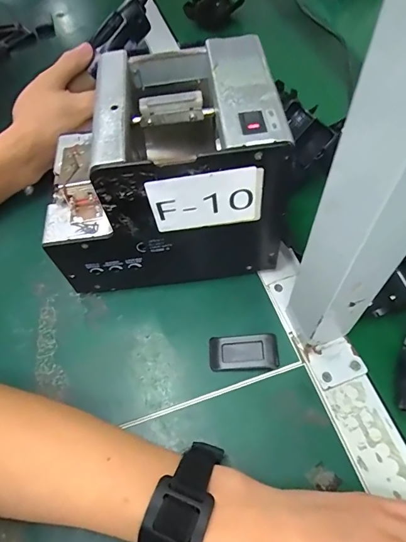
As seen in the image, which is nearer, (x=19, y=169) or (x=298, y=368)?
(x=298, y=368)

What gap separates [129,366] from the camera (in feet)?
1.011

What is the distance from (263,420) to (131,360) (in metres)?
0.116

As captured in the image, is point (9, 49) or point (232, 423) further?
point (9, 49)

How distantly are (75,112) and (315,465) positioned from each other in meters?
0.384

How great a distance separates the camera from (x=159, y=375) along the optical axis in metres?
0.301

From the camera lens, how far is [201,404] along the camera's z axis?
0.291m

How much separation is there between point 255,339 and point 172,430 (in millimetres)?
95

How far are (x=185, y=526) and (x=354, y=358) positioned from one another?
17.6cm

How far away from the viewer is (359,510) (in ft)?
0.720

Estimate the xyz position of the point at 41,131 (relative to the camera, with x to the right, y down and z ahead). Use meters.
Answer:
(-0.161, -0.139, 0.373)

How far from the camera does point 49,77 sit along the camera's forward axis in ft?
1.238

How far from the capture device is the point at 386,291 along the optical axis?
0.321 m

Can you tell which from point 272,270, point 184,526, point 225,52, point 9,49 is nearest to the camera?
point 184,526

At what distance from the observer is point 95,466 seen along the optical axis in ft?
0.743

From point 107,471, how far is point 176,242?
0.161 metres

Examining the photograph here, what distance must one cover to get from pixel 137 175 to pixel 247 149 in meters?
0.067

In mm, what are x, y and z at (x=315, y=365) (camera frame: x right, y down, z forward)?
(89, 75, 298)

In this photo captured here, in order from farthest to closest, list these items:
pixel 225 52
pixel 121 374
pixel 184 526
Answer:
pixel 121 374 → pixel 225 52 → pixel 184 526

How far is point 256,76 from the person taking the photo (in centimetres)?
25.3

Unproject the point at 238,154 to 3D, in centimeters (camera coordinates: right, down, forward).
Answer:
(2.1, -6.9, 22.1)

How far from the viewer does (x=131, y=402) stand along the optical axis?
291 mm

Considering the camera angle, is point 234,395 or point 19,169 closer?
point 234,395
